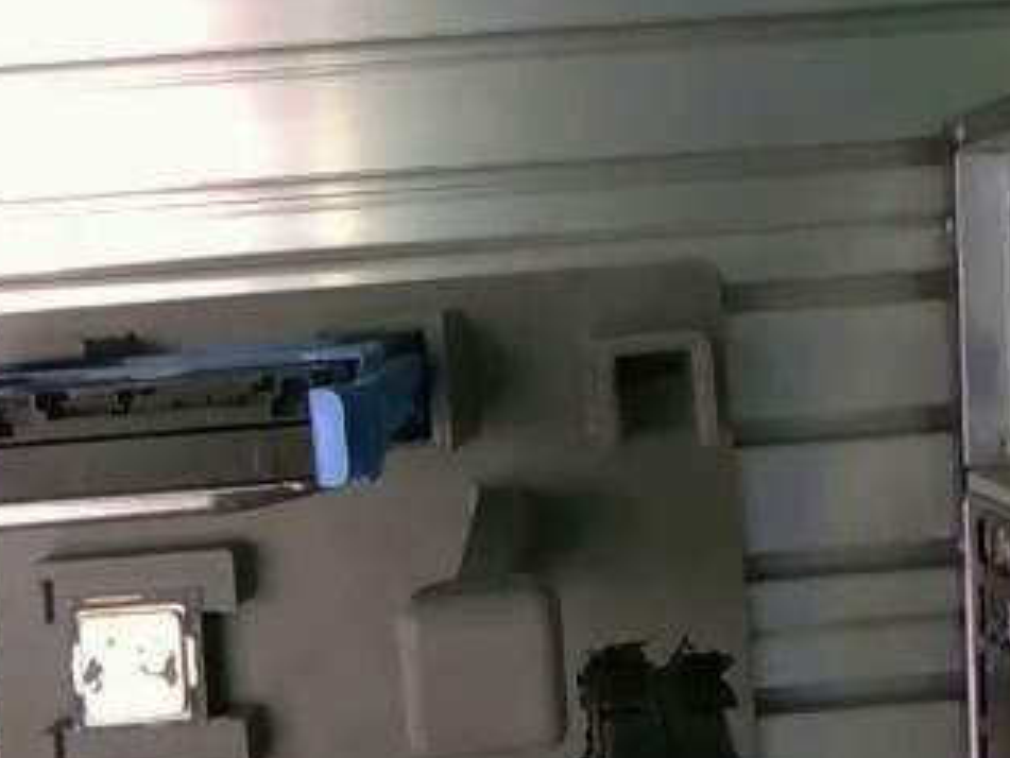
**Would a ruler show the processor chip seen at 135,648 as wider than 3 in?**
No

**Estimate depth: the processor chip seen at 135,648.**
Approximately 34.9 cm

